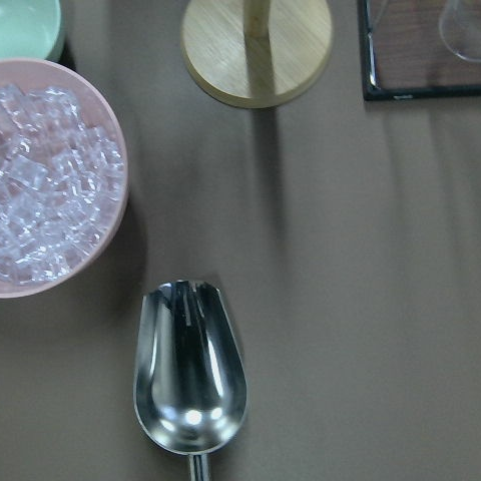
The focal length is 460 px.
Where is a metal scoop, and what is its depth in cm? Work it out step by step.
Position in the image: (190, 386)
Edge pixels: (134, 380), (245, 380)
Apparent size = 245 - 134 = 111 px
Real size ≈ 9.6 cm
Distance from the camera = focal length × real size / apparent size = 460 × 9.6 / 111 = 39.8 cm
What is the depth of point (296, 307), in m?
0.43
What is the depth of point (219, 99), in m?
0.46
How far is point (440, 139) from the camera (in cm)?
42.9
